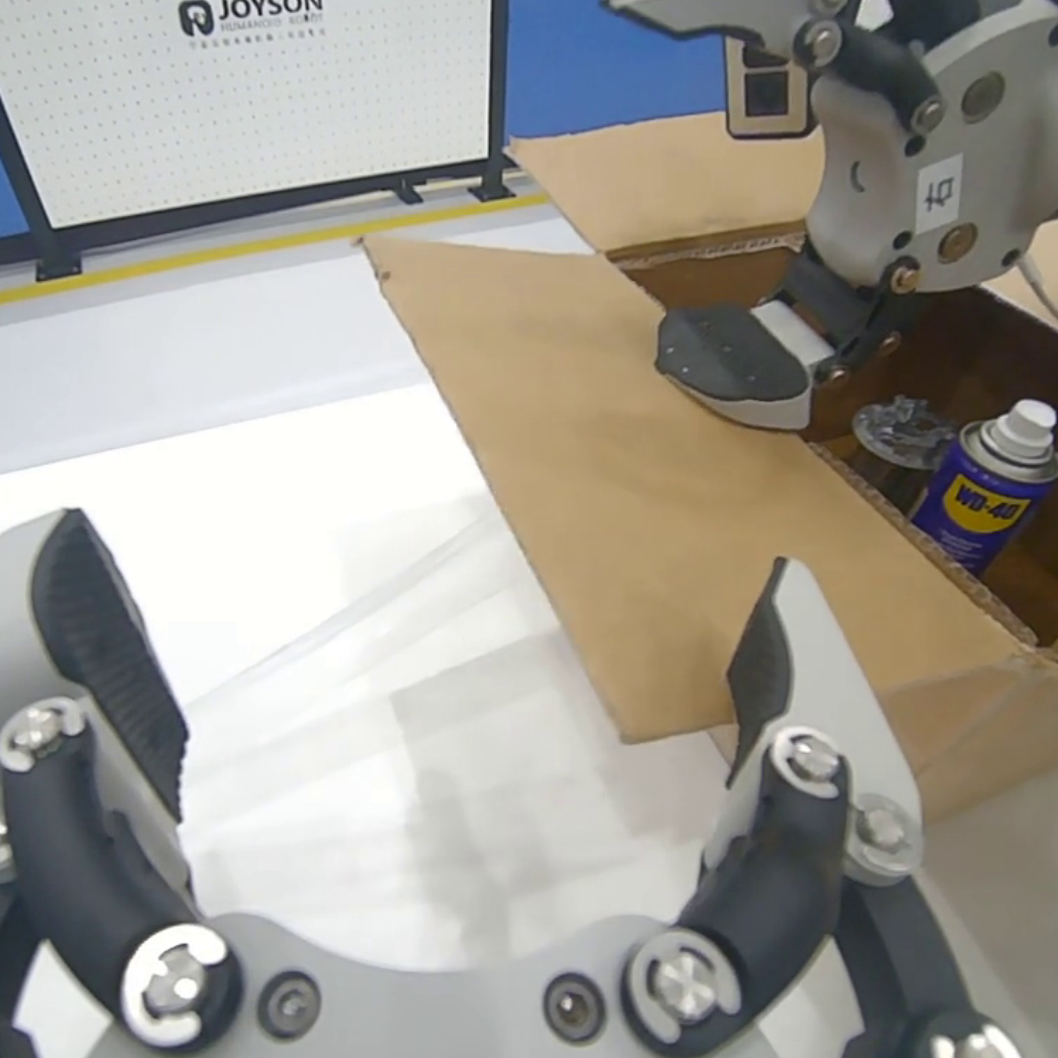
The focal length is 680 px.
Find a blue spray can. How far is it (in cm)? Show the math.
Location: (989, 493)
Opposite edges: (951, 443), (1033, 508)
Span in pixels = √((1033 − 951)² + (508 − 443)²) = 105 px
Physical span ≈ 4.5 cm
Depth = focal length × physical span ÷ span in pixels = 680 × 4.5 ÷ 105 = 29.1 cm
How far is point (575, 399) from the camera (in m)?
0.22
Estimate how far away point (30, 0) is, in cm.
164.6
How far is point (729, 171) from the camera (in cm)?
36.0
